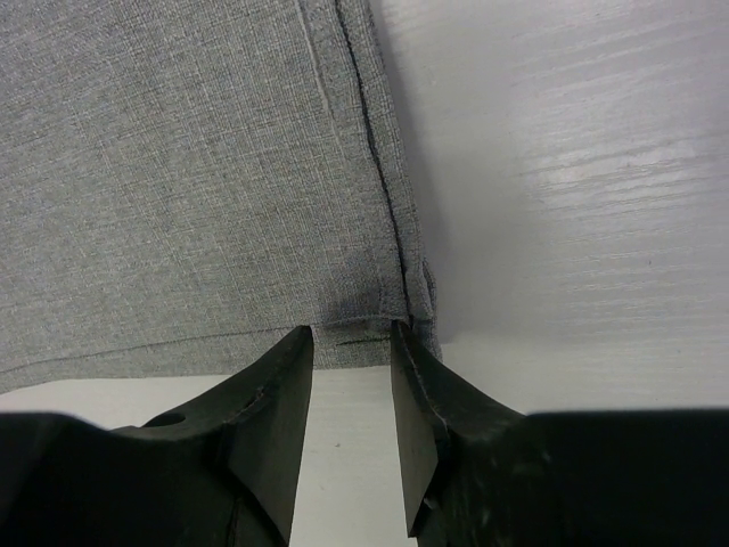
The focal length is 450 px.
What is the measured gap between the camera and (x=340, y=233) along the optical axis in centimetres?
14.2

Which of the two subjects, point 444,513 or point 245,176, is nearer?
point 444,513

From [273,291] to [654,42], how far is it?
0.421ft

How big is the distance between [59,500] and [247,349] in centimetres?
14.1

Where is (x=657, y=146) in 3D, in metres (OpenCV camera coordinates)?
(0.075, -0.034, 0.115)

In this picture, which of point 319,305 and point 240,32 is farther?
point 319,305

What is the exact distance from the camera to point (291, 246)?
0.148 metres

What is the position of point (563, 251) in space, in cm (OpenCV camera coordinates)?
(5.8, -0.8, 13.2)

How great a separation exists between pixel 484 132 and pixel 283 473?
0.099 meters

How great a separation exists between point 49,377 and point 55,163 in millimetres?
110

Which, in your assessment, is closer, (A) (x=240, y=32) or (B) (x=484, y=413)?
(B) (x=484, y=413)

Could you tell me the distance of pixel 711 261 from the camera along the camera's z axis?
0.409ft

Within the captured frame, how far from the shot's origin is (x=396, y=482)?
0.196 meters

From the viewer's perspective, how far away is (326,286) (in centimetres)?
15.3

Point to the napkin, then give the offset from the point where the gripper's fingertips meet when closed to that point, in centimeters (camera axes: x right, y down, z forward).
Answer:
(195,172), offset (-4.9, -5.2, -0.6)

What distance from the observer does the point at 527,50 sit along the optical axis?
11.1 cm

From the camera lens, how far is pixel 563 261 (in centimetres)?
13.4

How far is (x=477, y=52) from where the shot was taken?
11.4 centimetres
